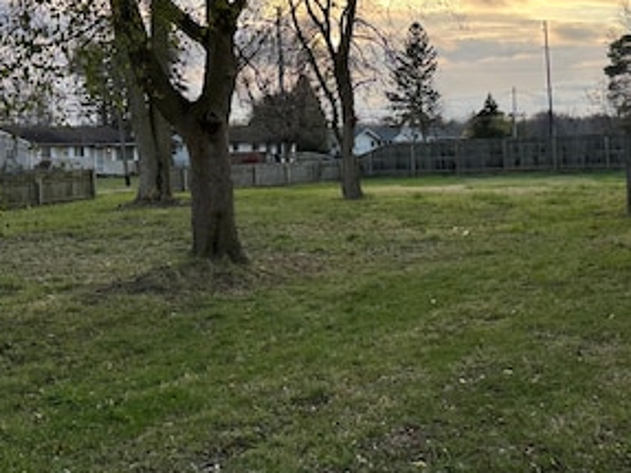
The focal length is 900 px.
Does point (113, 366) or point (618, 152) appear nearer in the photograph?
point (113, 366)

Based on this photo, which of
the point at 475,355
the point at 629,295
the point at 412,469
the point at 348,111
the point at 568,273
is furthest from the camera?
the point at 348,111

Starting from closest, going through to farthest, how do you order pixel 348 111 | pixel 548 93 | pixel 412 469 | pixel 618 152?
pixel 412 469
pixel 348 111
pixel 618 152
pixel 548 93

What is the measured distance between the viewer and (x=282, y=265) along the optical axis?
1122 centimetres

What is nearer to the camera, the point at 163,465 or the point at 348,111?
the point at 163,465

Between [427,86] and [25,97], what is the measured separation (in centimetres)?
5624

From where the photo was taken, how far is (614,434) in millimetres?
4303

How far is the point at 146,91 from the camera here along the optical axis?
33.1ft

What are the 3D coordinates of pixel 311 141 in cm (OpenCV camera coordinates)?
(-28, -643, 6073)

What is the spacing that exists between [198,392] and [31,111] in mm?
3104

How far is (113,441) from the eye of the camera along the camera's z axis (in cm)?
474

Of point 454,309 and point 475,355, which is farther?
point 454,309

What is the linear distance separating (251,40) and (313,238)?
424 inches

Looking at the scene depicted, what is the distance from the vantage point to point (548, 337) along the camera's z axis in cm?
646

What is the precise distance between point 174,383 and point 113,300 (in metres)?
3.42

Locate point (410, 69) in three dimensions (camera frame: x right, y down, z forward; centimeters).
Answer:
(641, -1134, 6019)

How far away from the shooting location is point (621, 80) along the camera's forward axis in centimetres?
4790

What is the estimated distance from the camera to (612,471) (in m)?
3.86

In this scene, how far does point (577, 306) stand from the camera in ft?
24.5

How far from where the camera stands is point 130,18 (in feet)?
27.8

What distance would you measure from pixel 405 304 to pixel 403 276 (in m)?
1.83

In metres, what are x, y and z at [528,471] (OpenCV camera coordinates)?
(0.91, 0.99, 3.92)

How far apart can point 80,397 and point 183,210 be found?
49.9 ft
